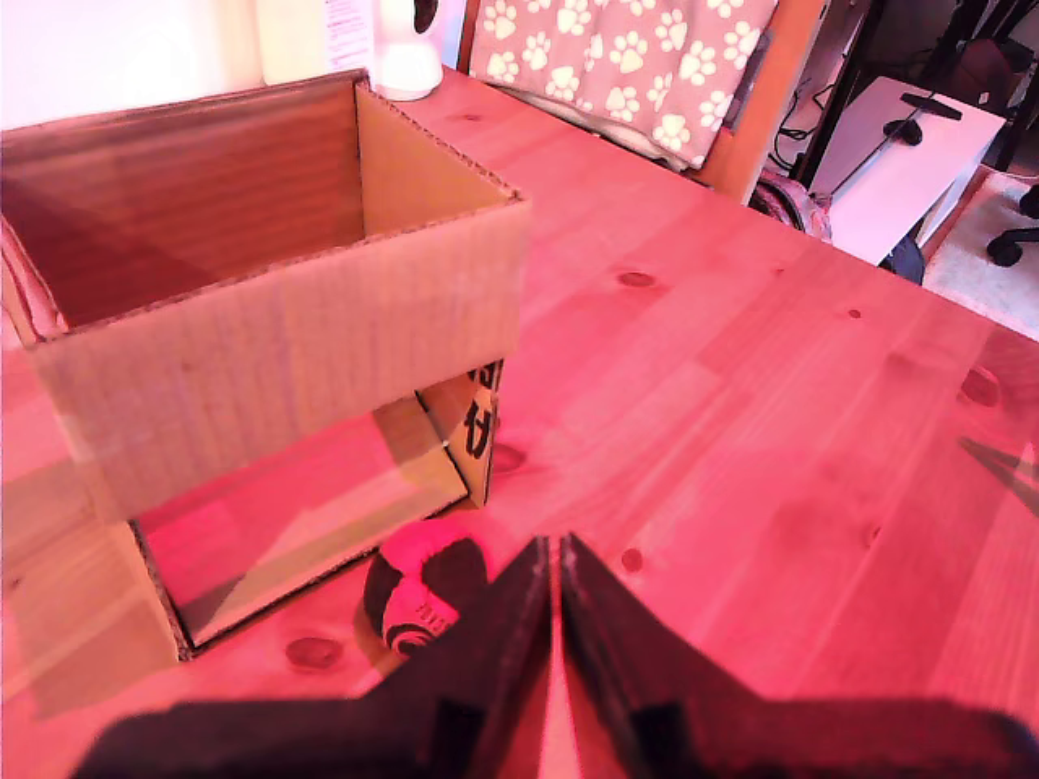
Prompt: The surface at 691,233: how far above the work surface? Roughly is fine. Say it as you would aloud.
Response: Zero centimetres

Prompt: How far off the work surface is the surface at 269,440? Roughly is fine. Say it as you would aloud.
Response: Eleven centimetres

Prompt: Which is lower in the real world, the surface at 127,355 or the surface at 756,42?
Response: The surface at 756,42

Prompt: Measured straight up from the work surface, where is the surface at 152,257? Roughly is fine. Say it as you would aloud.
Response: Twelve centimetres

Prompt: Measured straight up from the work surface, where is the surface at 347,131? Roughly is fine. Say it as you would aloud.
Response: Fifteen centimetres

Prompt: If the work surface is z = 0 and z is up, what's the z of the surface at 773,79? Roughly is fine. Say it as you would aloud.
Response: Seven centimetres

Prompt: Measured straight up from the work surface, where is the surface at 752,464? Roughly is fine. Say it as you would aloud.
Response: Zero centimetres

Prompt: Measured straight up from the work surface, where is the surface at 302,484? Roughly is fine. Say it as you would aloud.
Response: Three centimetres

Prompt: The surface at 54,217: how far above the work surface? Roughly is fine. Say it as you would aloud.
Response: Fifteen centimetres

